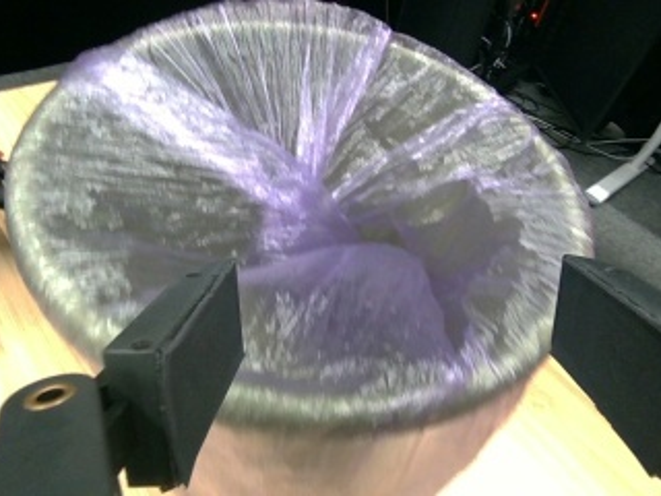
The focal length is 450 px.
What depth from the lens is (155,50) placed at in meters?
0.200

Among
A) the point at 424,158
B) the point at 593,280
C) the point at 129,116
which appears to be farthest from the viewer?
the point at 424,158

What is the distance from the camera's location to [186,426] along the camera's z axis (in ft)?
0.233

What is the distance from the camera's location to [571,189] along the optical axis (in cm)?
18.8

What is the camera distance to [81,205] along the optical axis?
161 mm

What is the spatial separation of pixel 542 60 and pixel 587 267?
214.0 centimetres

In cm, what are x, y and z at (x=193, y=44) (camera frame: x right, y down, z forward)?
(-6.2, -9.2, 20.6)

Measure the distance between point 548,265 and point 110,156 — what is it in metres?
0.174

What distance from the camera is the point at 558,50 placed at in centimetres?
175.4

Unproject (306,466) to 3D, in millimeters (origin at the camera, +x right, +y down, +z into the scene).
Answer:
(-6, 62, 128)

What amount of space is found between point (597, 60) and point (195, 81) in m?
1.771

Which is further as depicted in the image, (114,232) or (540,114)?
(540,114)

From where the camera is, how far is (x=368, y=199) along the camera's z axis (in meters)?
0.217

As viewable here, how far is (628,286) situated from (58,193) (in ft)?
0.555

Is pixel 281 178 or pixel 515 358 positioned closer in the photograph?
pixel 515 358

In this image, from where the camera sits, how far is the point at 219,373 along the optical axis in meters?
0.085

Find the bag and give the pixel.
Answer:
[315,207]

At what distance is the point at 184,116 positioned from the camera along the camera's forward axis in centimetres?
19.3
